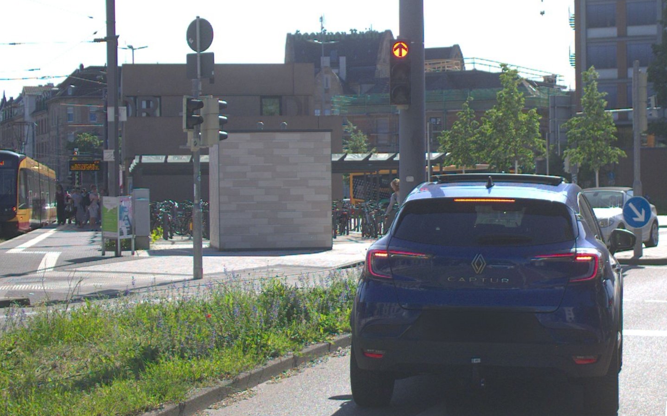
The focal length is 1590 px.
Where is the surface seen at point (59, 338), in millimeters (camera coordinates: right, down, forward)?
(-2236, 1060, 13015)

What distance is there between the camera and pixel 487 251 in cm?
1010

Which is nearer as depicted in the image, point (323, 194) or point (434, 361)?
point (434, 361)

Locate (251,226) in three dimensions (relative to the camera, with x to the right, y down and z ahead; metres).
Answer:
(-1.96, 0.45, 37.83)

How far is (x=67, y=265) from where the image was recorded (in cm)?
3065

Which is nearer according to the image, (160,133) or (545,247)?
(545,247)

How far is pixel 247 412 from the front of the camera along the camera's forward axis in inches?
419

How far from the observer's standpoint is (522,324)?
10093 mm

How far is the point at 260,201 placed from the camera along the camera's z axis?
37.9m

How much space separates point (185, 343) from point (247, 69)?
6397 centimetres

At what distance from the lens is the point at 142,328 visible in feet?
47.4

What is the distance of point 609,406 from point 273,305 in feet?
15.6

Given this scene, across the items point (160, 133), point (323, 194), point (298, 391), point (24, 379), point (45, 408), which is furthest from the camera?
point (160, 133)

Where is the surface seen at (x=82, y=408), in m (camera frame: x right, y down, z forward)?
(-1.49, 1.19, 9.49)

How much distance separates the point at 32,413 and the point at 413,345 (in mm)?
2469

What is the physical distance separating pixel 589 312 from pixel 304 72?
6641cm

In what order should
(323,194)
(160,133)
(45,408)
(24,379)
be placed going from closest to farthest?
(45,408)
(24,379)
(323,194)
(160,133)

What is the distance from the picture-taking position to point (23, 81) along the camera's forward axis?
25375 millimetres

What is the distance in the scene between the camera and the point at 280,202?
37.9m

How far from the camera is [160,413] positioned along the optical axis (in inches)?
384

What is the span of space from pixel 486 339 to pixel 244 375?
225 cm

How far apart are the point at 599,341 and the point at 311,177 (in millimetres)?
28033

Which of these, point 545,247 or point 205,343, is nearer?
point 545,247
